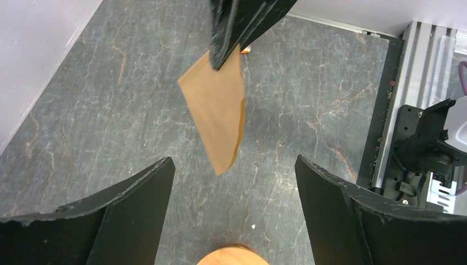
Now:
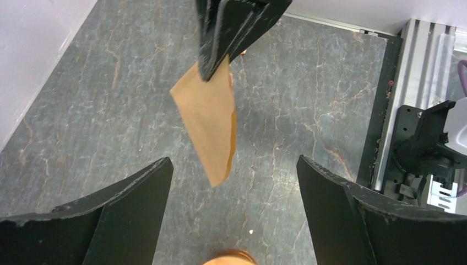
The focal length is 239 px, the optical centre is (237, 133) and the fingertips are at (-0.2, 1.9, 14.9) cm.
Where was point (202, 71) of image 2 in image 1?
[213, 60]
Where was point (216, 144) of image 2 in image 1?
[224, 135]
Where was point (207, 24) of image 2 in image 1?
[220, 14]
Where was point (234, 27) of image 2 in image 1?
[247, 16]
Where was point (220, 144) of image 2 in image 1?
[227, 132]
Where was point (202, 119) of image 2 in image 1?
[210, 108]
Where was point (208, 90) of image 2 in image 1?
[218, 79]
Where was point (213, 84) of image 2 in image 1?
[223, 73]
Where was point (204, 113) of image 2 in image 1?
[212, 102]
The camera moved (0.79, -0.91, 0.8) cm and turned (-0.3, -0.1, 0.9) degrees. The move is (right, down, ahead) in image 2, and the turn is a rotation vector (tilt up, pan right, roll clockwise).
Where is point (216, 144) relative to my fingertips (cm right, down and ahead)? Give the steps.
In image 1: (224, 135)
Lens distortion: small
Corrected for the turn = (224, 135) rotated by (0.3, 0.1, -0.9) degrees = (224, 134)
Disparity in y = 134 - 144 = -10 px
Pixels from centre = 134 - 133 = 1 px
Depth = (focal length · move down - pixels from centre · move ahead) / disparity = (239 · (-0.91) - 1 · 0.8) / (-10) = (-217.49 - 0.8) / (-10) = -218.29 / (-10) = 21.8 cm
Right of the camera = (x - centre x) · depth / focal length = (216 - 237) · 21.8 / 239 = -1.9 cm
Down from the camera = (y - centre y) · depth / focal length = (144 - 133) · 21.8 / 239 = 1.0 cm
From the fingertips = (right, down, depth) - fingertips = (-1.9, 1.0, 21.8) - (-0.2, 1.9, 14.9) = (-1.7, -0.9, 6.9) cm
Between the fingers? no
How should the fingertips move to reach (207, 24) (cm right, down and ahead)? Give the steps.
In image 1: (220, 14)
Lens distortion: small, but the point shifts too little to triangulate reliably
Depth ≈ 17.4 cm
Right of the camera = (x - centre x) · depth / focal length = (207 - 237) · 17.4 / 239 = -2.2 cm
Down from the camera = (y - centre y) · depth / focal length = (24 - 133) · 17.4 / 239 = -7.9 cm
From the fingertips = (right, down, depth) - fingertips = (-2.2, -7.9, 17.4) - (-0.2, 1.9, 14.9) = (-2.0, -9.8, 2.5) cm
Between the fingers? no
